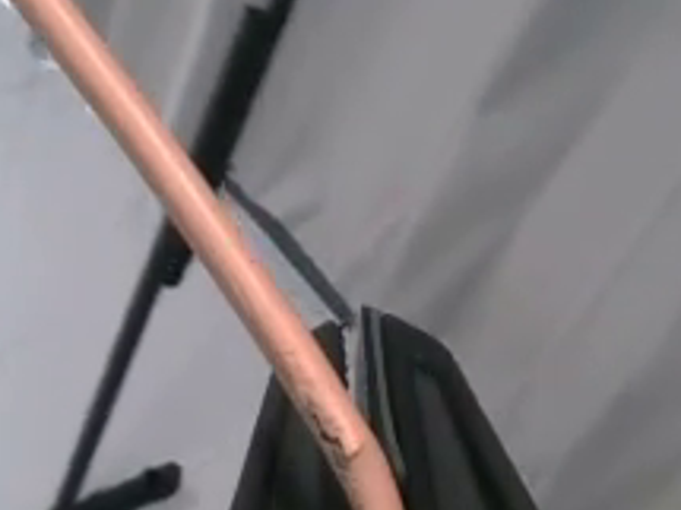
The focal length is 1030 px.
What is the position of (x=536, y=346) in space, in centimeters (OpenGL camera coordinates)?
(28.9, -14.1, -156.4)

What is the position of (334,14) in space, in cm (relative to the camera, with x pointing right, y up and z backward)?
(-1.6, 38.8, -174.6)

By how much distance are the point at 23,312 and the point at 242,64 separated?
2.512 ft

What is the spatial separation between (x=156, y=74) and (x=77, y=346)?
23.59 inches

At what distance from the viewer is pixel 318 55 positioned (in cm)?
178.2

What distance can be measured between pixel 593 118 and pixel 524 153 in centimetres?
11.0

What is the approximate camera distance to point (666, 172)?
4.595 ft

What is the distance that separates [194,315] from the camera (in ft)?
5.465

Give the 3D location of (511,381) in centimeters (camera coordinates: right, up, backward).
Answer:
(25.9, -19.8, -160.0)

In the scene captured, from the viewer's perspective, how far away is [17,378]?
1.409 m

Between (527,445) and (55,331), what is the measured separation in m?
0.733

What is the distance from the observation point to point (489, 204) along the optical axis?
5.132 feet

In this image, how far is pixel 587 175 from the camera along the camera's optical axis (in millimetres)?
1479

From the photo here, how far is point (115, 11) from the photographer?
6.332 ft

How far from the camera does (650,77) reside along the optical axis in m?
1.401

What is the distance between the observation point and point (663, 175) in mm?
1401
